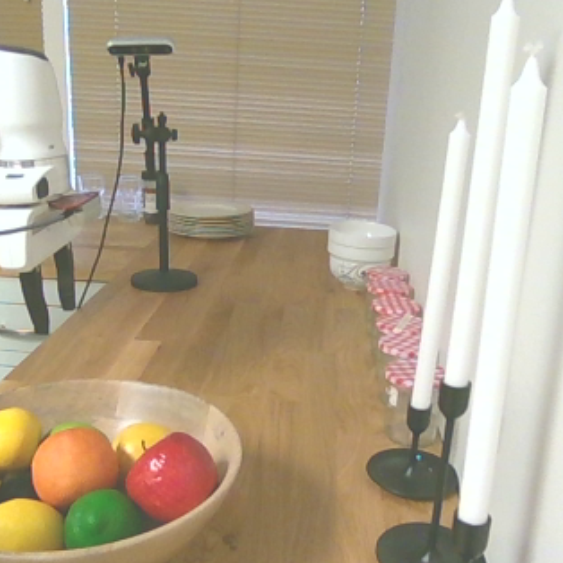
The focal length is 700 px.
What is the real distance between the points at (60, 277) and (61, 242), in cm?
6.6
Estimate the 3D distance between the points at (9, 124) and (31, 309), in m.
0.227
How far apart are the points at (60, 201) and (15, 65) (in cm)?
16.8
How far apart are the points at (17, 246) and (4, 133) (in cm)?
13.8
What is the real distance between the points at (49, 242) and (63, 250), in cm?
7.3
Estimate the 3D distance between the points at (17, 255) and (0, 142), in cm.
14.0
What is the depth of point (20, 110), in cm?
81.1
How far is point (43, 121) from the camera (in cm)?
82.6
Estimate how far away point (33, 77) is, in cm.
80.7
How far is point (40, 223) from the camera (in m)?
0.860
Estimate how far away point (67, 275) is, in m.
0.964
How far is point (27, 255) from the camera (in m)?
0.818
